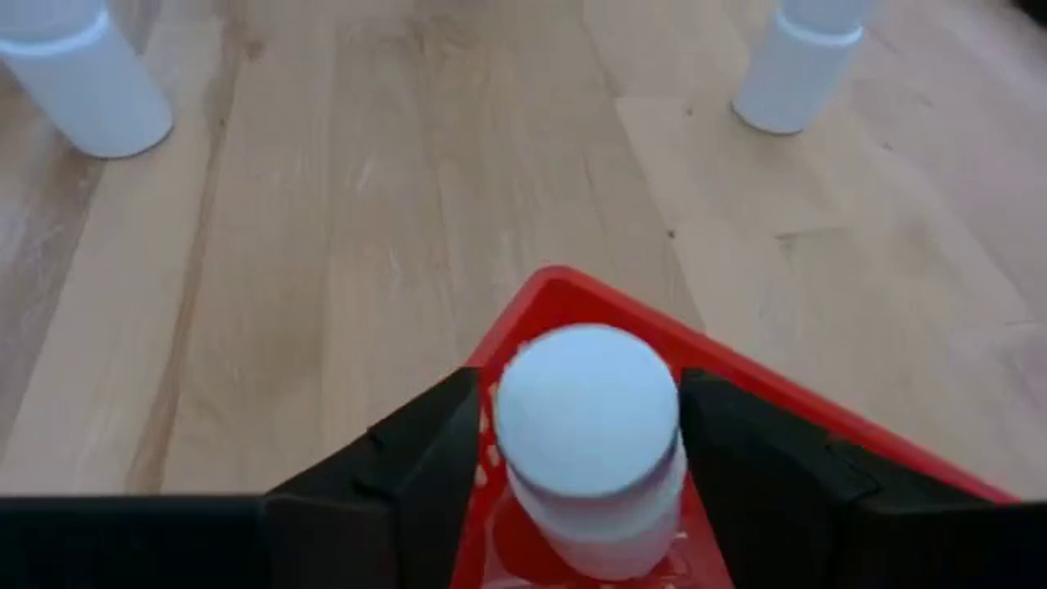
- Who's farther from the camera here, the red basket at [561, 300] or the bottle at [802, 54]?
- The bottle is farther.
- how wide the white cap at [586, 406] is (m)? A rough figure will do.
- That'd be about 0.04 m.
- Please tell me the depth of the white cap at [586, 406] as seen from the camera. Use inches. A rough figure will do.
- It's roughly 4 in from the lens.
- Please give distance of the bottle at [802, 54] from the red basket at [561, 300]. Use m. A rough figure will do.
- The distance is about 0.18 m.
